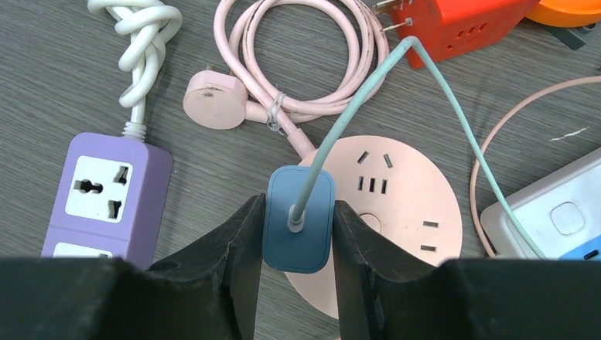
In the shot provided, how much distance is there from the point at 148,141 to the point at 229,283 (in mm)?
172

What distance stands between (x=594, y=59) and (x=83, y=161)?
1.052 feet

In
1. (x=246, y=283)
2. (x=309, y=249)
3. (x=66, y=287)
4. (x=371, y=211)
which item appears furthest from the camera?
(x=371, y=211)

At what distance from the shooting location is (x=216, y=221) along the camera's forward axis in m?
0.21

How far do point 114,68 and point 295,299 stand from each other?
0.20 m

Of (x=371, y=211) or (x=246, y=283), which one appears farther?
(x=371, y=211)

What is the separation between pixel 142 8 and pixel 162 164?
92 mm

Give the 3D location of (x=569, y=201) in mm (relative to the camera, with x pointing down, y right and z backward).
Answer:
(16, 141, -171)

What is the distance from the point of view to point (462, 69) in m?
0.21

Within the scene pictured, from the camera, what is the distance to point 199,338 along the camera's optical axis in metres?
0.06

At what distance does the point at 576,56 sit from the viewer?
212 mm

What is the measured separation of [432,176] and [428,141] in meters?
0.04

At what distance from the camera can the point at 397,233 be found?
0.18 meters

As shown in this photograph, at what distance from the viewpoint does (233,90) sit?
0.19 meters

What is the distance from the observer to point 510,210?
0.565 ft

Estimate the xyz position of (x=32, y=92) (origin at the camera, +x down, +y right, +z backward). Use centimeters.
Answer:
(-5.4, -18.7, -23.4)

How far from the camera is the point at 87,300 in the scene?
34 millimetres

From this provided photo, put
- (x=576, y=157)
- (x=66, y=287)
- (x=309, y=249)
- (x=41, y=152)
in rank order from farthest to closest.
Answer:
(x=41, y=152) → (x=576, y=157) → (x=309, y=249) → (x=66, y=287)

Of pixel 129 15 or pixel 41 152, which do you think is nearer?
pixel 129 15

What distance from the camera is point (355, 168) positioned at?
0.600 feet

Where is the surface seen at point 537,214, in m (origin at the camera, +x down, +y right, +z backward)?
(0.023, 0.124, -0.171)

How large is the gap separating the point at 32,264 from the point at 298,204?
0.321 feet

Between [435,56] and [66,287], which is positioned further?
[435,56]
